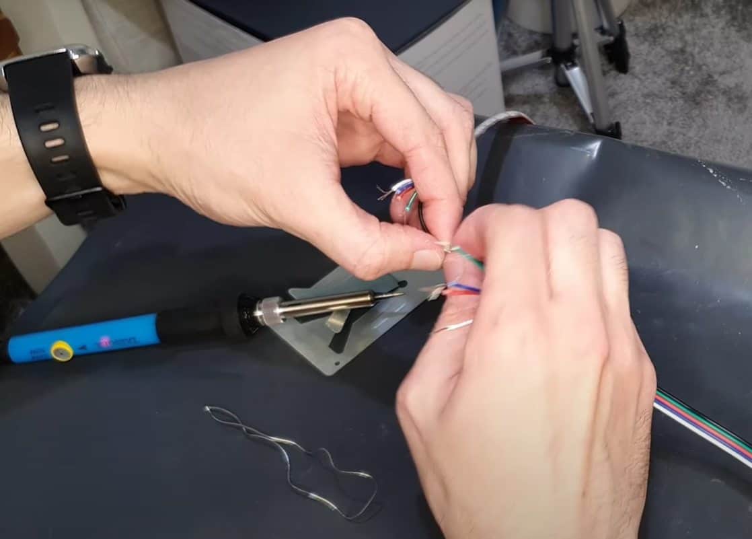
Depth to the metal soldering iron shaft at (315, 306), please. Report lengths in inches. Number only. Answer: 20.6
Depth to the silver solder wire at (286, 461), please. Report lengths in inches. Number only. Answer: 19.4
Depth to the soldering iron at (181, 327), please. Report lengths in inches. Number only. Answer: 21.2
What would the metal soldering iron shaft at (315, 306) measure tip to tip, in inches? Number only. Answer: 2.8
